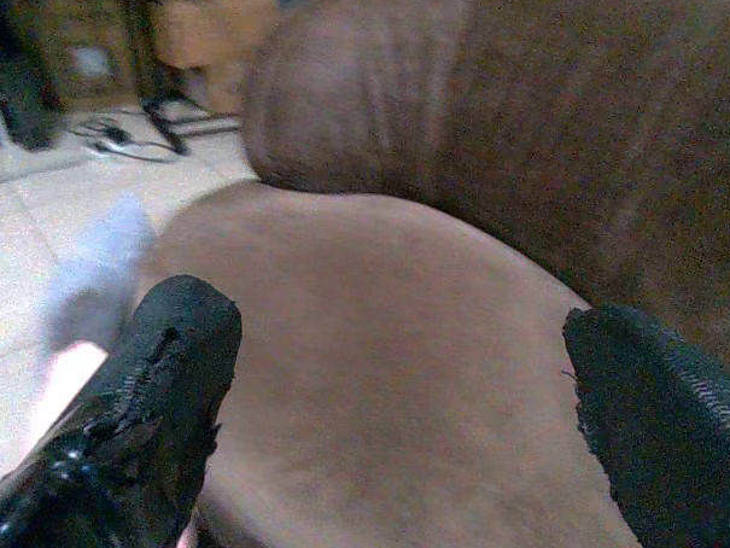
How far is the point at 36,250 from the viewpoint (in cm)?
119.8

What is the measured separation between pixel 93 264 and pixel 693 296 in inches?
25.11

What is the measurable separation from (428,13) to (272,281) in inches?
18.13

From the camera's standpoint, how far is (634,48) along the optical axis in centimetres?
57.3

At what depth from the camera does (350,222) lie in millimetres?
683

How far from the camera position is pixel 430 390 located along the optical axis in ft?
1.474

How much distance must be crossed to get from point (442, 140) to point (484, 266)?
217mm

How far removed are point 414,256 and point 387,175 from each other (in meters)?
0.214

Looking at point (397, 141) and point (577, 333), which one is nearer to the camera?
point (577, 333)

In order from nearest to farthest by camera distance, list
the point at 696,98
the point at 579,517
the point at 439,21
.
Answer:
the point at 579,517 < the point at 696,98 < the point at 439,21

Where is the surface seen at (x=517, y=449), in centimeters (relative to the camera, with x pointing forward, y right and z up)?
(41.9, 13.1, -15.1)

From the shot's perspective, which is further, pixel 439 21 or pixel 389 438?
pixel 439 21

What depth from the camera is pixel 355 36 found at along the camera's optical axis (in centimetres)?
70.5

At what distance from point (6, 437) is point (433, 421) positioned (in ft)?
2.516

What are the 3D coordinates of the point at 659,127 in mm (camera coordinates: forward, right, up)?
(540, 328, 163)

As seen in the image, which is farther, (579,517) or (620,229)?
(620,229)

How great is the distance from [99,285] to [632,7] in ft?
2.342

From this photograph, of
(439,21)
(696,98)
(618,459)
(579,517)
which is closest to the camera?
(618,459)

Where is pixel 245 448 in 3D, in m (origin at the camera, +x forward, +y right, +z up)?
(0.409, -0.100, -0.146)

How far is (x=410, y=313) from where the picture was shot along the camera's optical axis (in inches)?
20.72

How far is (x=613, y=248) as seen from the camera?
1.894 ft

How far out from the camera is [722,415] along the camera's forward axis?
6.4 centimetres

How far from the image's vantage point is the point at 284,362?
46.2 cm
